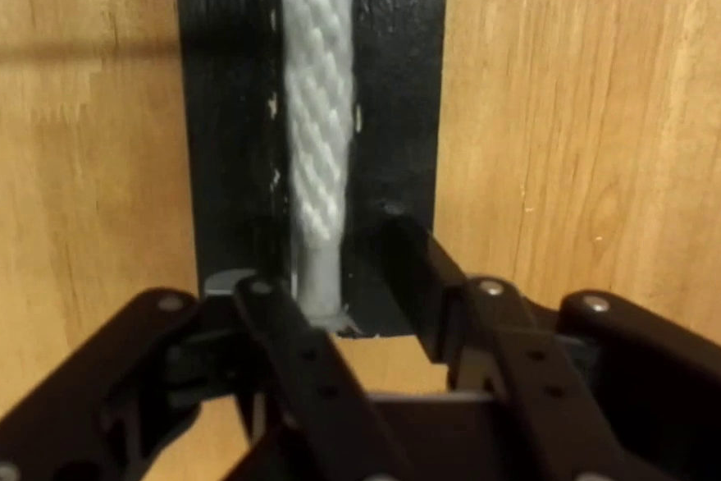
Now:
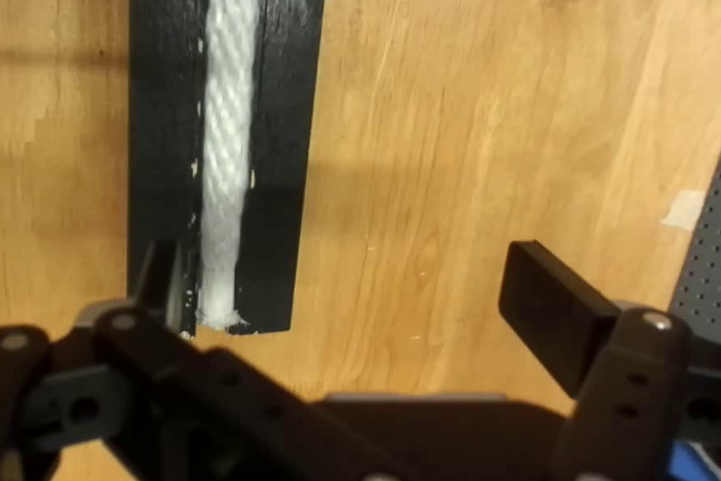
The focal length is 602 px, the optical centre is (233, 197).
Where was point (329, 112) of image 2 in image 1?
[466, 32]
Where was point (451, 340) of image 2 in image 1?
hidden
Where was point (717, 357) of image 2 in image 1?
on the gripper
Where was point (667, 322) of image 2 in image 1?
on the gripper
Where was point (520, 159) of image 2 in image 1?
out of view
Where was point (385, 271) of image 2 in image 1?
[549, 239]
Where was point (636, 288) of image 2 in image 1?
out of view
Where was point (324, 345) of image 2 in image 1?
hidden
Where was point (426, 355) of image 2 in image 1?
hidden
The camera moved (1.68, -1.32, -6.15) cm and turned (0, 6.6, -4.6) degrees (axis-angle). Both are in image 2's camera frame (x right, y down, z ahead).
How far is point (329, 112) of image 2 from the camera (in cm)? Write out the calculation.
Same point in image 1: (466, 32)
Lens distortion: small
Corrected for the turn = (466, 32) rotated by (0, -6.6, 4.6) degrees = (401, 54)
Shift in x = 401 - 329 = 72 px
Pixels from centre = 401 - 233 = 168 px
Depth = (focal length · move right - pixels from centre · move ahead) / shift = (602 · 1.68 - 168 · (-6.15)) / 72 = (1011.36 - (-1033.2)) / 72 = 2044.56 / 72 = 28.4 cm
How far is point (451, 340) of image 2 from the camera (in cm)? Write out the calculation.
Same point in image 1: hidden, so can't triangulate
Depth ≈ 34.7 cm
